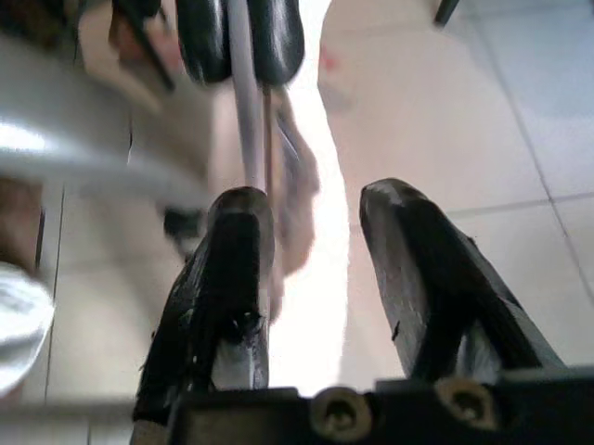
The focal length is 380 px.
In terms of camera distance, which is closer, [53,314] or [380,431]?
[380,431]

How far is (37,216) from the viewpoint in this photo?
2.777 ft

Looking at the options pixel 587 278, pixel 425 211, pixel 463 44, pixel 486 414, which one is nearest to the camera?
pixel 486 414

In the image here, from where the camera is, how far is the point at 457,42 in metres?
1.035

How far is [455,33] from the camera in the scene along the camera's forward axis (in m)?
1.048

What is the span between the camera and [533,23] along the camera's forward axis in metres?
1.023

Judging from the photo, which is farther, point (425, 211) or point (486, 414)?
point (425, 211)

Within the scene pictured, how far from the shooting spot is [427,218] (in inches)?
2.98

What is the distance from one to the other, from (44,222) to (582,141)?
4.251ft

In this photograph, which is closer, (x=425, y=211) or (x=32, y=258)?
(x=425, y=211)

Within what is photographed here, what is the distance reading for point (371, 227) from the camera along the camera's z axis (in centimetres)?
9.5

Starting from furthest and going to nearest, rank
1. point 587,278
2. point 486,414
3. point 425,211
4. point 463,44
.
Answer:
point 463,44, point 587,278, point 425,211, point 486,414

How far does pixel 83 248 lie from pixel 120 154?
2.135 ft

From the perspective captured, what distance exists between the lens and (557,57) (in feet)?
3.173

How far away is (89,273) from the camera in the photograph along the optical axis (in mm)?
835

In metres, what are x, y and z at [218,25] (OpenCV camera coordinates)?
(-0.020, -0.049, 0.094)

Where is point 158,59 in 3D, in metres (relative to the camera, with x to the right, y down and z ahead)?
(-0.339, -0.383, 0.897)

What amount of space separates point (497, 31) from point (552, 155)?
40.7cm

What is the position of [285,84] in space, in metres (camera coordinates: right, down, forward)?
(-0.004, -0.036, 0.101)

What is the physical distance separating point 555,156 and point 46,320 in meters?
1.161

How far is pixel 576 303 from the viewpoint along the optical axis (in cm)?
73.2

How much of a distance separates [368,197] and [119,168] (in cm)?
29.0

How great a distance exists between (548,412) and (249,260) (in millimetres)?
52
